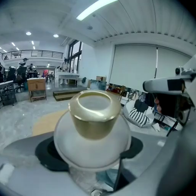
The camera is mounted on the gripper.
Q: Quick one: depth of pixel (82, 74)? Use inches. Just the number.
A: 128.3
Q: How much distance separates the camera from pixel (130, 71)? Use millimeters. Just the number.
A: 1930
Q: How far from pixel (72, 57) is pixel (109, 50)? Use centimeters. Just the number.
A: 382.7
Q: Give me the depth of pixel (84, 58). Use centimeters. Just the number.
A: 292.6
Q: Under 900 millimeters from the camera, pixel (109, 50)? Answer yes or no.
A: No
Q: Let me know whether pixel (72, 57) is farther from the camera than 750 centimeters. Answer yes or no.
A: No
